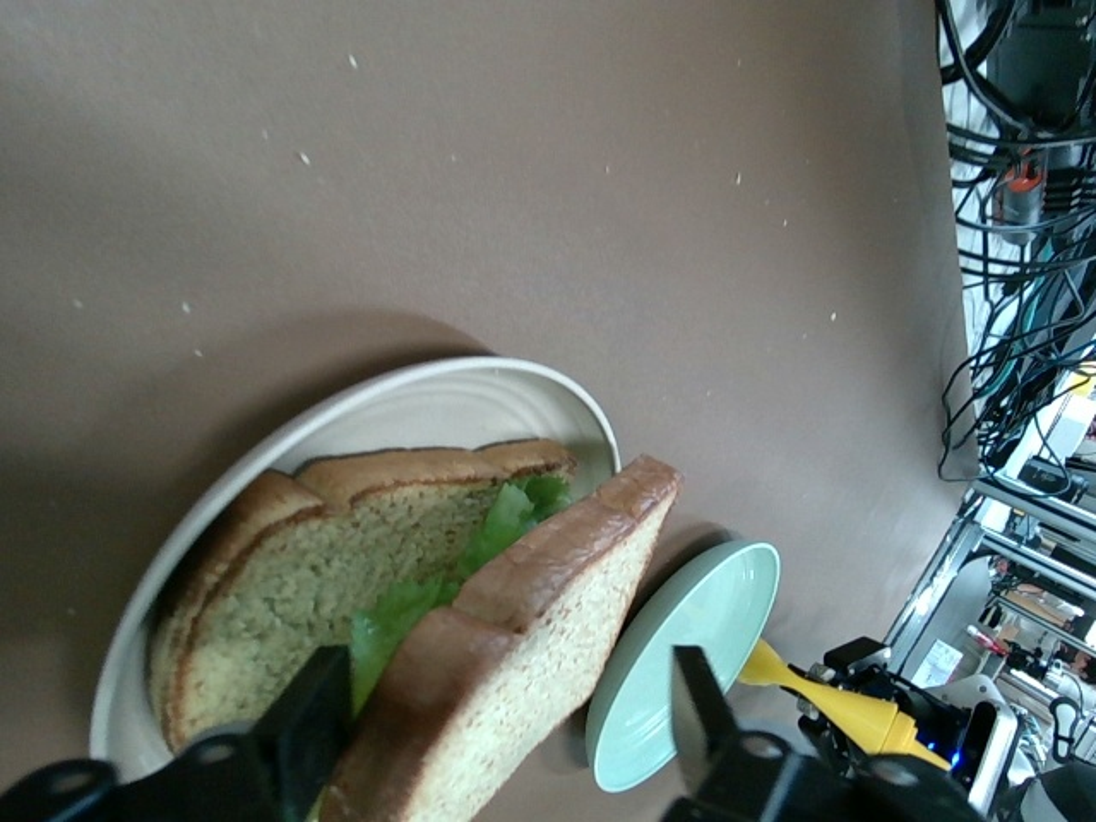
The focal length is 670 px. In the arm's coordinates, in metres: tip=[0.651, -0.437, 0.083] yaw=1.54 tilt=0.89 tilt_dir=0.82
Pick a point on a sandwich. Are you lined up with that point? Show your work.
Sandwich: pixel (451, 660)
Spot straight below the gripper: (512, 669)
Error right in the image ≈ -0.016 m
Error up in the image ≈ 0.022 m
Image right, in the arm's axes = (cos(yaw), sin(yaw)) = (cos(1.54), sin(1.54)) = (0.031, 1.000)
Image up, in the arm's axes = (-sin(yaw), cos(yaw)) = (-1.000, 0.031)
Move = error right × image right + error up × image up = -0.016 × (0.031, 1.000) + 0.022 × (-1.000, 0.031) = (-0.022, -0.015) m
Target = tip + move = (0.651, -0.437) + (-0.022, -0.015) = (0.629, -0.452) m
Length of the move = √((-0.022)² + (-0.015)²) = 0.027 m
Lined up (within 0.02 m)? 0.027 ≥ 0.02, so no
